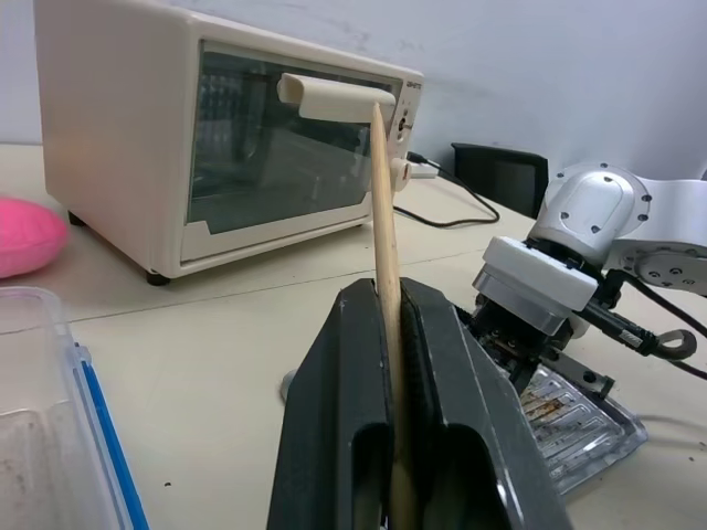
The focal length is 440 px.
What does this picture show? A black gripper holds a wooden stick up near the handle of a cream toaster oven on a pale tabletop, with a white robot arm to the right and a clear plastic container to the left.
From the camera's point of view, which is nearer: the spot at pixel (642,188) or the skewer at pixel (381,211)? The skewer at pixel (381,211)
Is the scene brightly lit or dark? Brightly lit
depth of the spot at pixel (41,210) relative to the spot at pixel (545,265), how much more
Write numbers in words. One hundred thirty-three millimetres
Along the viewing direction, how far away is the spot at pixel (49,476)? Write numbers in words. One hundred ninety-seven millimetres
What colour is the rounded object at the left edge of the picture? Bright pink
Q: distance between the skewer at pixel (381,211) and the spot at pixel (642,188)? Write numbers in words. Two hundred twenty-nine millimetres
